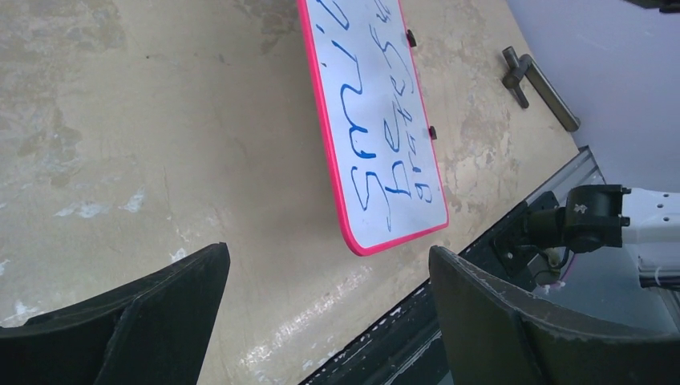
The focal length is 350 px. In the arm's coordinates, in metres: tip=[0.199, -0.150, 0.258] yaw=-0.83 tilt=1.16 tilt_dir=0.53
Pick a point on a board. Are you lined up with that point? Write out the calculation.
Board: at (377, 88)
Going straight down, the gripper lands at: (233, 274)
Offset right in the image ≈ 0.102 m
Offset up in the image ≈ 0.177 m
Image right, in the arm's axes = (cos(yaw), sin(yaw)) = (cos(-0.83), sin(-0.83)) = (0.675, -0.738)
Image up, in the arm's axes = (-sin(yaw), cos(yaw)) = (0.738, 0.675)
Move = offset right * image right + offset up * image up = 0.102 * (0.675, -0.738) + 0.177 * (0.738, 0.675) = (0.199, 0.044) m
New position = tip + move = (0.199, -0.150) + (0.199, 0.044) = (0.398, -0.106) m
Distance to move = sqrt(0.199^2 + 0.044^2) = 0.204 m
Lined up (within 0.02 m)? 0.204 >= 0.02, so no
